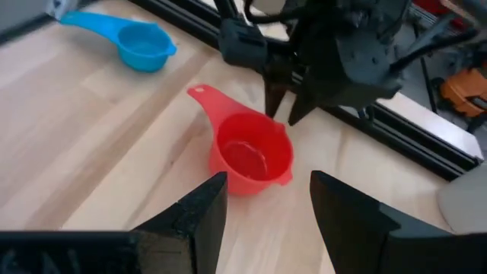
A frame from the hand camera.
[request] After img = np.flipud(img), which side of the dark blue measuring cup seen at 144,44 is the red cup seen at 251,154 on, right or left?
[reply] Right.
[request] If this photo were rotated a quarter turn anticlockwise, which part would the dark blue measuring cup seen at 144,44 end up in, bottom or top?
[reply] Bottom.
